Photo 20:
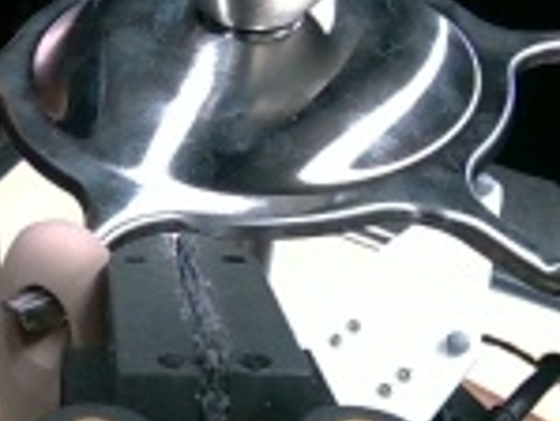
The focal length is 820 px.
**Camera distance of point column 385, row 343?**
25.2 centimetres, roughly.

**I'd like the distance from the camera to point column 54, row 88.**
It's roughly 13.2 centimetres from the lens.

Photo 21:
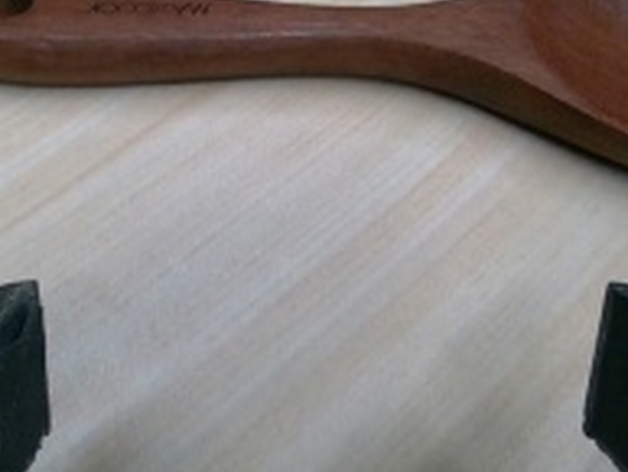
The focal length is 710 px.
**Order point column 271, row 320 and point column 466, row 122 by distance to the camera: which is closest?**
Point column 271, row 320 sits closer.

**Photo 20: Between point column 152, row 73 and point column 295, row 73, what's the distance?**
Estimated: 2.3 centimetres.

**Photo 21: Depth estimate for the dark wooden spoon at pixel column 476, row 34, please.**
That's 15.7 centimetres.

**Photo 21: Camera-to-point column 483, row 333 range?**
It's about 13.7 centimetres away.

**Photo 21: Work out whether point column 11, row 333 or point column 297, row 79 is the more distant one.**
Point column 297, row 79.

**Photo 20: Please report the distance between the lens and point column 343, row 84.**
It's 13.4 centimetres away.

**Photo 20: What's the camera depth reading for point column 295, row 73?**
Its depth is about 13.3 centimetres.

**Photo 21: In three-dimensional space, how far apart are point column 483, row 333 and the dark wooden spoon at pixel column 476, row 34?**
Around 6.5 centimetres.

